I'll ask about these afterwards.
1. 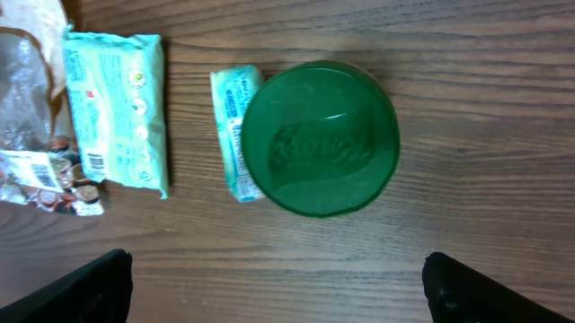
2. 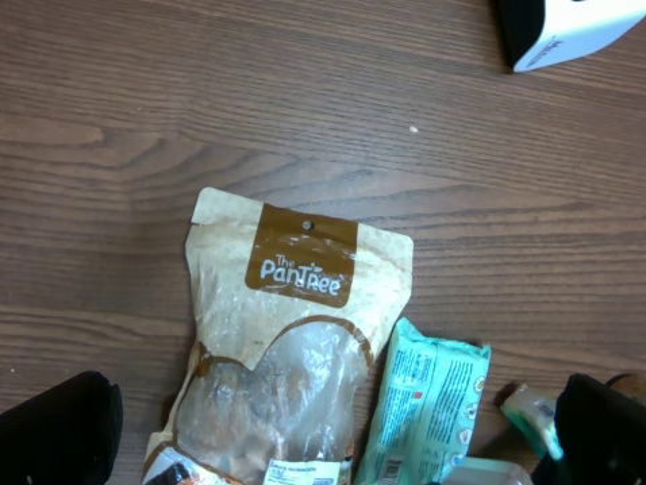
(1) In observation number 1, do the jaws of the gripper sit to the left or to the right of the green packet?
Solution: Right.
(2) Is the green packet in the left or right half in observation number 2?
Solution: Right.
